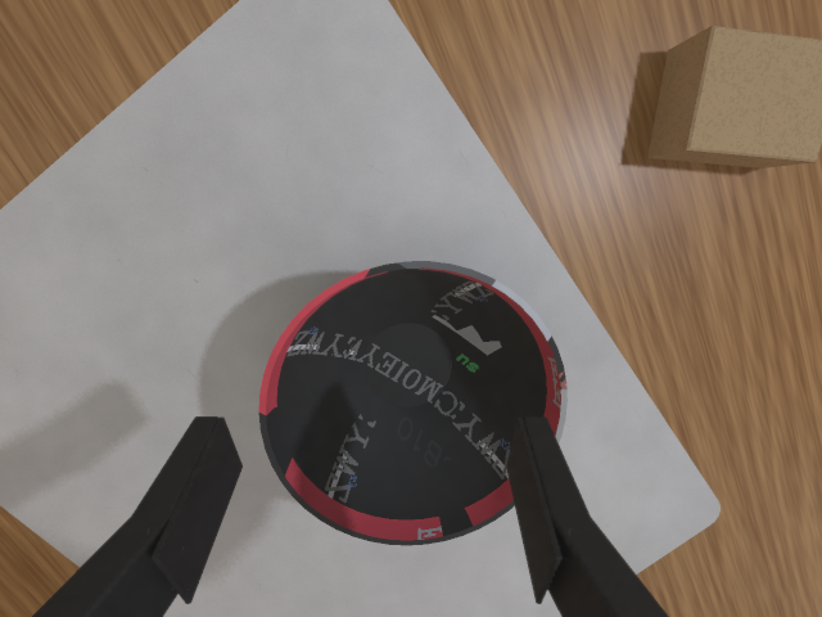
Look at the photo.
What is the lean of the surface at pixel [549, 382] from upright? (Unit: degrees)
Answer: 14°.
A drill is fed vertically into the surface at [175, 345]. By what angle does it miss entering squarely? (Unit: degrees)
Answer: 0°.
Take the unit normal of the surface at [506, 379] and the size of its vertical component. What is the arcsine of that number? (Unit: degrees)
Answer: 37°.
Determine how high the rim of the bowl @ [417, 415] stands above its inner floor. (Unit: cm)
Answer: 4.9 cm.
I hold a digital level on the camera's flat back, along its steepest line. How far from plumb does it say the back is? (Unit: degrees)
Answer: 76°.
